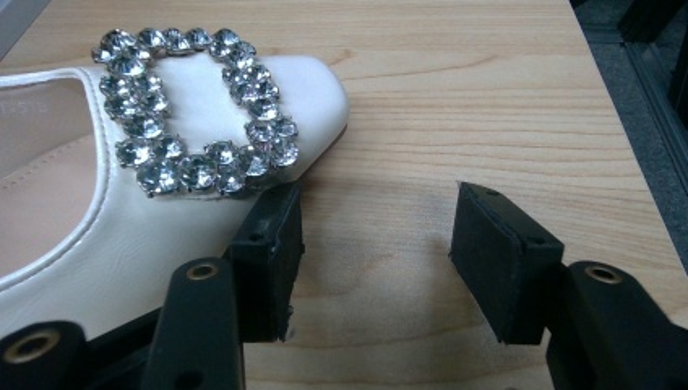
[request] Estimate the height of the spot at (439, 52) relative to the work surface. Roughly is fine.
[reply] 0.00m
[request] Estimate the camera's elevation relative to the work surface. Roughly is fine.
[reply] 0.11m
